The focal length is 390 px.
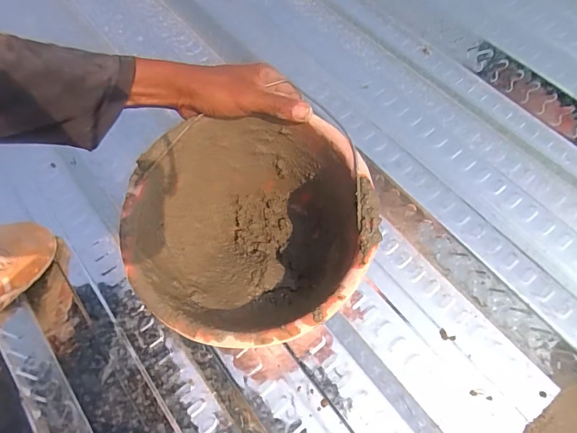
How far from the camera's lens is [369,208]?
0.36 m

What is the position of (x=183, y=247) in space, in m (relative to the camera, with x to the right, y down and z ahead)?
(-0.122, 0.036, 0.456)

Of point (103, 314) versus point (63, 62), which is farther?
point (103, 314)

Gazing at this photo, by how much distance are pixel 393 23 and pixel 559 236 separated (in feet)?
1.61

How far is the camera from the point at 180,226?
457 mm

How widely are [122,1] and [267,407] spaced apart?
0.85 meters

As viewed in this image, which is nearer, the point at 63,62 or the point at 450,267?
the point at 63,62

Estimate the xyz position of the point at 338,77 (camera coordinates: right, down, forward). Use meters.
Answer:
(0.086, -0.238, 0.670)

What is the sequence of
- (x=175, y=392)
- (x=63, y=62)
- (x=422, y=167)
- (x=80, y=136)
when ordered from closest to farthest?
(x=63, y=62) → (x=80, y=136) → (x=175, y=392) → (x=422, y=167)

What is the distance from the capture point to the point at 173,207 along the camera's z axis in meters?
0.44

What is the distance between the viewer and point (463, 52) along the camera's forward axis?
2.274ft

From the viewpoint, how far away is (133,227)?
381 mm

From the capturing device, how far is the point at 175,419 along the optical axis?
1.581ft

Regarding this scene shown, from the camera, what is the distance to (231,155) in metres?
0.47

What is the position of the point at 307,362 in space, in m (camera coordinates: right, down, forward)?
(0.022, 0.173, 0.463)

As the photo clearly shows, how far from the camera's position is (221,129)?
43.3cm

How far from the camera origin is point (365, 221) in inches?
13.79

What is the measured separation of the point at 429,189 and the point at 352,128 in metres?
0.15

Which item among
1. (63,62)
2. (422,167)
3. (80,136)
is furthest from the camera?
(422,167)

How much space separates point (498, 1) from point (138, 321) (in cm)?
79.5

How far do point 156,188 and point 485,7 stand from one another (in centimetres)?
66.2

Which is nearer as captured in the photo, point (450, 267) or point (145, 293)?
point (145, 293)

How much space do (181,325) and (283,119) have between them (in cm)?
22.3
